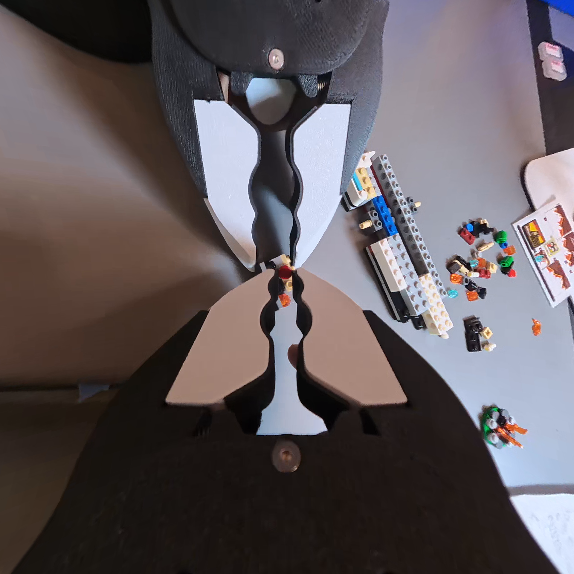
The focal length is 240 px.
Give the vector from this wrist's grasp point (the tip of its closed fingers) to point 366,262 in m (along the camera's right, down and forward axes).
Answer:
(0.065, -0.012, 0.052)

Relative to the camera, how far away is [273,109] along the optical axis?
5.02 inches

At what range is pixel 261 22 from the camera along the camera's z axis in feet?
0.287

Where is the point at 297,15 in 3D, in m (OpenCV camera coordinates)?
(0.004, -0.099, 0.088)

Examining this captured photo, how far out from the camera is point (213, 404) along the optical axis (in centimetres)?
6.3

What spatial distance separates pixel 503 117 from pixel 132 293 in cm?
41.4

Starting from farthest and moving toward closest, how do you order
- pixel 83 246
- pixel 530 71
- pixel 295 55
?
pixel 530 71 > pixel 83 246 > pixel 295 55

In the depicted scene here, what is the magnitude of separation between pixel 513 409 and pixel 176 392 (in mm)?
298

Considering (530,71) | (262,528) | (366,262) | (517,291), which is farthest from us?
(530,71)

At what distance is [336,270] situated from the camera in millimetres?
187

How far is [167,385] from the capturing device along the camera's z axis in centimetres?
6.8

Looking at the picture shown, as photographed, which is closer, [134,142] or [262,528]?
[262,528]

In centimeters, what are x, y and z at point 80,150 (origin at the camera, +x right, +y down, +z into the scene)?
(-12.5, -8.3, 14.7)

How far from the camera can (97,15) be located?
143mm

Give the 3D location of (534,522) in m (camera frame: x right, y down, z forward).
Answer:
(0.204, 0.195, 0.199)

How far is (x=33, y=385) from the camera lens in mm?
126

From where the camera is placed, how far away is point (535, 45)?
31.4cm

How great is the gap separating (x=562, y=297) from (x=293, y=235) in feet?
1.030

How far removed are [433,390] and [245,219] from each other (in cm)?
11.3

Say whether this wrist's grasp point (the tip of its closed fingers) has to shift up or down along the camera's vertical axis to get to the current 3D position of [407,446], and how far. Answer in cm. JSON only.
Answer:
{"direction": "down", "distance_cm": 4.4}

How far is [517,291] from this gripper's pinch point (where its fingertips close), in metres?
0.255

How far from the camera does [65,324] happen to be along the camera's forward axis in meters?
0.134

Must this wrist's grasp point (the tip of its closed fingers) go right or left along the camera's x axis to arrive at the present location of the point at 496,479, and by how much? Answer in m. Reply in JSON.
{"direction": "right", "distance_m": 0.043}

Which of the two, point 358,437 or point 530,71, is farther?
point 530,71

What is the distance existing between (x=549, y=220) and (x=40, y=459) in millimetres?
460

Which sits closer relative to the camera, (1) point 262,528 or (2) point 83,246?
(1) point 262,528

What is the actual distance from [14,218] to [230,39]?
14.7cm
